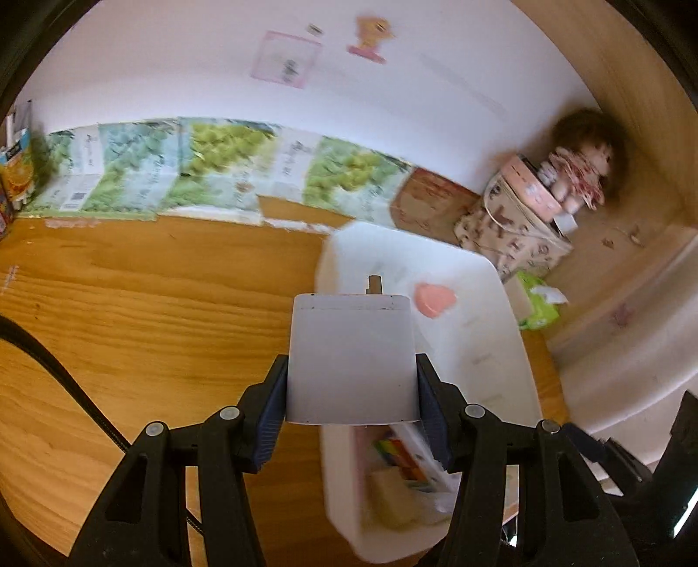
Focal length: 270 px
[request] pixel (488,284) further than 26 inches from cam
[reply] nope
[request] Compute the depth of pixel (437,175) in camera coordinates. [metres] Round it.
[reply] around 0.42 metres
